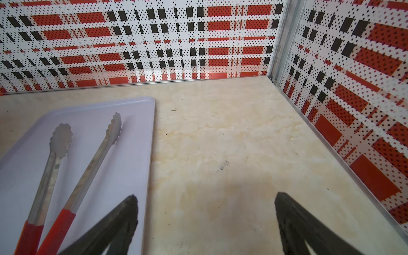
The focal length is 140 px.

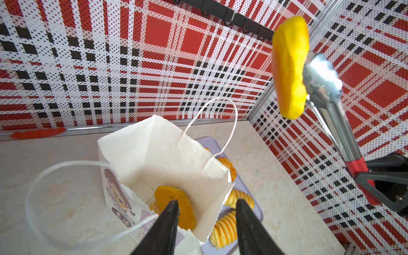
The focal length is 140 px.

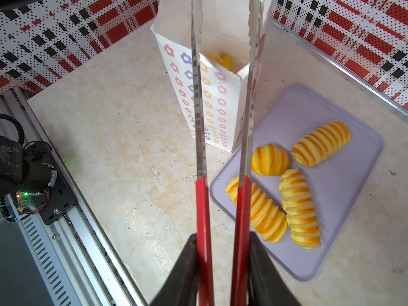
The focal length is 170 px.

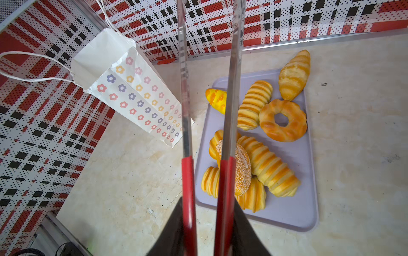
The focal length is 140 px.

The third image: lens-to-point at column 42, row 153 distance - 46.8 cm
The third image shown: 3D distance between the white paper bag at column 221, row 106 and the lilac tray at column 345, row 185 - 34.1 cm
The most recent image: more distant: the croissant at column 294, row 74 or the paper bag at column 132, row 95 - the croissant
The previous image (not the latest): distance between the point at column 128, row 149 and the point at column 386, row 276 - 61.5 cm
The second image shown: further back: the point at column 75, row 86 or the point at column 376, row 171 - the point at column 75, row 86
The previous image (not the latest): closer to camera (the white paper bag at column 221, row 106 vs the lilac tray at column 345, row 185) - the white paper bag
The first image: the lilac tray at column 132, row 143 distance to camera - 28.3 cm
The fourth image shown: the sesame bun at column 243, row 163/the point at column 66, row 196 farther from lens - the point at column 66, row 196
